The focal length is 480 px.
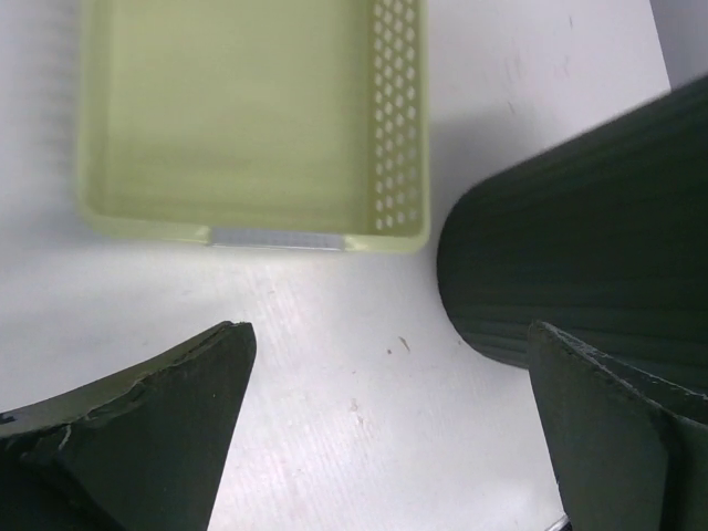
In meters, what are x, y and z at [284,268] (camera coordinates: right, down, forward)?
(-0.053, 0.004, 0.375)

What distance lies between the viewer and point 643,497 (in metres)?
0.077

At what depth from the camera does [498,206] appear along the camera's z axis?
0.358 metres

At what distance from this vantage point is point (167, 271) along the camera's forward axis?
1.122 feet

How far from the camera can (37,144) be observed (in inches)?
12.55

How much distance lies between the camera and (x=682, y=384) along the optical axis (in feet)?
0.747

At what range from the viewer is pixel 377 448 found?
0.393m

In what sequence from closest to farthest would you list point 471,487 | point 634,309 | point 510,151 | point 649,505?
point 649,505 < point 634,309 < point 471,487 < point 510,151

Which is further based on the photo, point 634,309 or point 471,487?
point 471,487

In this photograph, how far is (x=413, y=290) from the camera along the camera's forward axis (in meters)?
0.418

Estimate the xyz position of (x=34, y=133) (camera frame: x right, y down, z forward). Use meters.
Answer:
(-0.199, -0.082, 0.319)

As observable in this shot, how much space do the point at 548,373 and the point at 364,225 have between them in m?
0.286

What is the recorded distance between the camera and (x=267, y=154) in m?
0.377

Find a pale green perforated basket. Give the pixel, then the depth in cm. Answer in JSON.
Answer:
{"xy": [249, 123], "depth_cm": 37.4}

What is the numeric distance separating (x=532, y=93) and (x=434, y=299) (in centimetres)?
25.1

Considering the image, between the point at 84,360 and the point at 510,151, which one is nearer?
the point at 84,360

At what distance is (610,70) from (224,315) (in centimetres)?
51.7

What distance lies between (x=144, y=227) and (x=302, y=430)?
195 mm
